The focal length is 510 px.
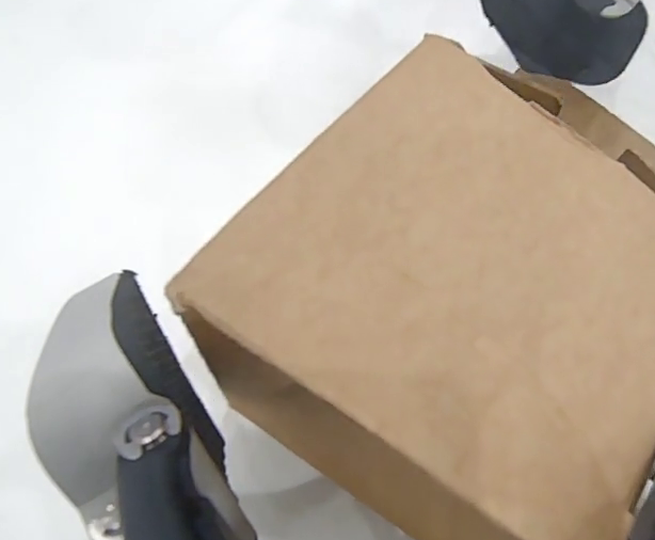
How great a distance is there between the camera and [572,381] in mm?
82

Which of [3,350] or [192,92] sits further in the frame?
[192,92]

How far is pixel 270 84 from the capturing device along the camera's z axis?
0.21 metres

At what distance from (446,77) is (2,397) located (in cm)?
14.1

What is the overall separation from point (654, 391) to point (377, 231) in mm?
58

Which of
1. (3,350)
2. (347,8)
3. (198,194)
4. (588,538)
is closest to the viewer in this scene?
(588,538)

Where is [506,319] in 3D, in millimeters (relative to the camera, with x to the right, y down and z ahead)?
(31, 9, 87)

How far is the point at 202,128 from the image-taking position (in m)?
0.20

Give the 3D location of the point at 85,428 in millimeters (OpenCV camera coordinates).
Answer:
(-39, 26, 92)

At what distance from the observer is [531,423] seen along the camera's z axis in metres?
0.08

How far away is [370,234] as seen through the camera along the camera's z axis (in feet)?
0.31

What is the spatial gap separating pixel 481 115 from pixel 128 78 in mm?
148

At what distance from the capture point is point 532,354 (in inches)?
3.30

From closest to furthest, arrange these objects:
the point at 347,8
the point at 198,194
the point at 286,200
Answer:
the point at 286,200, the point at 198,194, the point at 347,8

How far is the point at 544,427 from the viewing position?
79mm

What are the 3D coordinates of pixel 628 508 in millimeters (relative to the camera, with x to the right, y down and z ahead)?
(48, 39, 73)

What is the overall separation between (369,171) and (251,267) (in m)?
0.03

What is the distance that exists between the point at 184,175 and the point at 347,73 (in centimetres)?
7.9

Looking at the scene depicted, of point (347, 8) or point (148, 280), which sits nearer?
point (148, 280)

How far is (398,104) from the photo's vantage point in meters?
0.11

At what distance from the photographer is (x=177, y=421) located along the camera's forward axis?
0.09 meters

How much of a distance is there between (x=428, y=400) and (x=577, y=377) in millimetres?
27

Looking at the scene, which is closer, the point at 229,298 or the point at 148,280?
the point at 229,298
